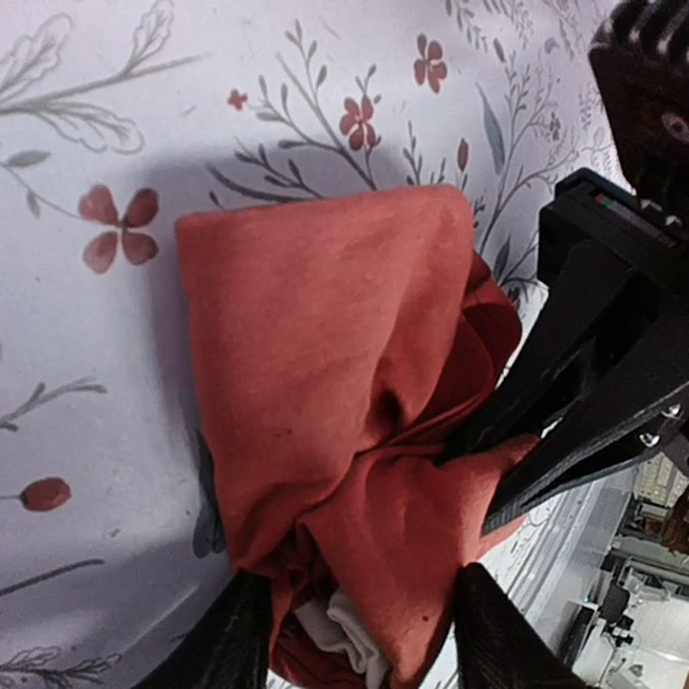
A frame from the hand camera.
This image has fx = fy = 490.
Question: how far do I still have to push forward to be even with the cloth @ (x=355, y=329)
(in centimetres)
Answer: 1.6 cm from the fingertips.

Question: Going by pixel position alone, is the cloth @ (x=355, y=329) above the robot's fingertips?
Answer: Yes.

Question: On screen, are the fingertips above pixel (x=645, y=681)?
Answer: Yes.

